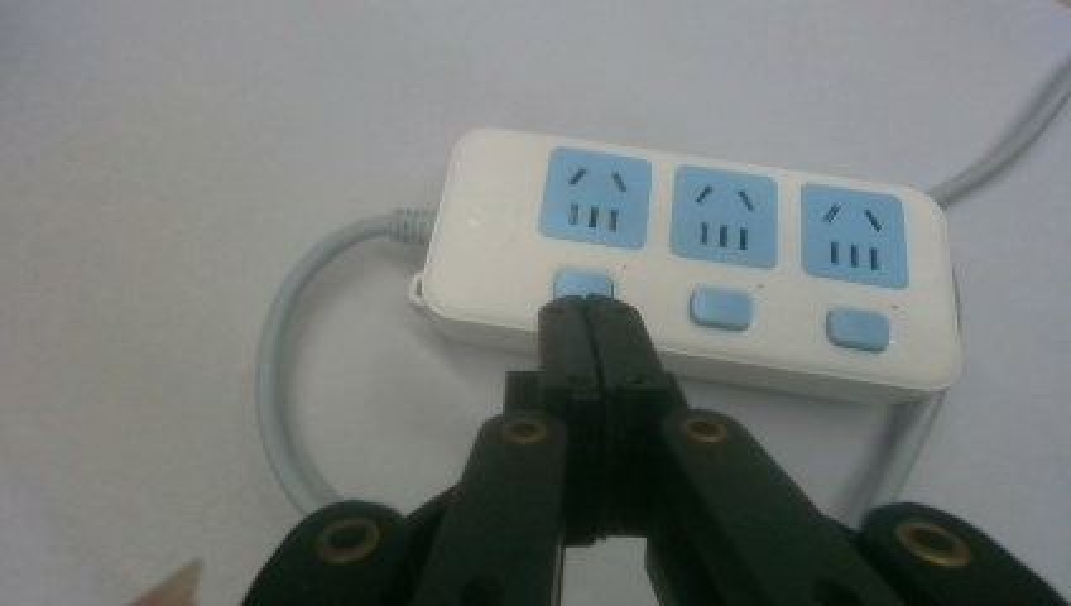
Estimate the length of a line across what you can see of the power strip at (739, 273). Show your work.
Physical size ≈ 16.3 cm
Edge pixels: (435, 228), (952, 305)
Size in the image = √((952 − 435)² + (305 − 228)²) = 523 px
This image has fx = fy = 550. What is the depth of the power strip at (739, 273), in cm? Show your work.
Distance from the camera = focal length × physical size / size in the image = 550 × 16.3 / 523 = 17.1 cm
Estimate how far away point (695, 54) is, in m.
0.24
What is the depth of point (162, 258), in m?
0.20
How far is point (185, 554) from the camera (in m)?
0.17
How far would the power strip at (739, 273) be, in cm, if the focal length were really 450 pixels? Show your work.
Distance from the camera = focal length × physical size / size in the image = 450 × 16.3 / 523 = 14.0 cm
